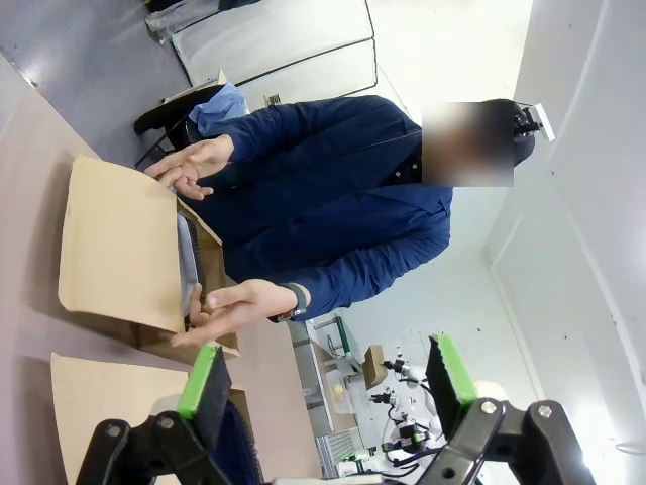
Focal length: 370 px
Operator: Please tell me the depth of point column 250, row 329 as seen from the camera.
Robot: 0.95 metres
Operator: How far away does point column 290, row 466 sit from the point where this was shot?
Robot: 0.86 metres
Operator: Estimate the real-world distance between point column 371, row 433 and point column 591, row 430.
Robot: 1.92 metres
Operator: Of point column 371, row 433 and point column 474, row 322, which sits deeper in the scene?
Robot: point column 474, row 322
